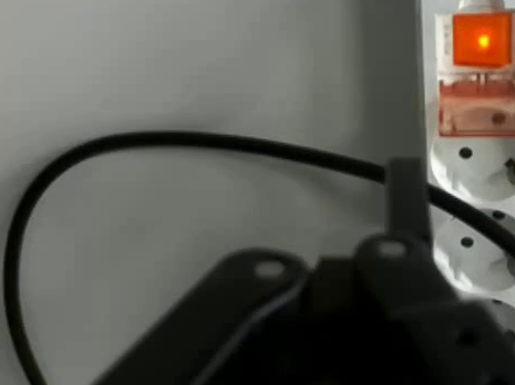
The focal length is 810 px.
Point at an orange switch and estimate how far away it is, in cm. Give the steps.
Position in the image: (481, 27)
Edge pixels: (453, 40), (512, 40)
Size in pixels = 512 - 453 = 59 px
Physical size ≈ 2.1 cm
Distance from the camera = focal length × physical size / size in pixels = 810 × 2.1 / 59 = 28.8 cm
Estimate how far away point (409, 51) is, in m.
0.341
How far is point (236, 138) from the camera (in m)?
0.358
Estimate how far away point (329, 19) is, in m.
0.339
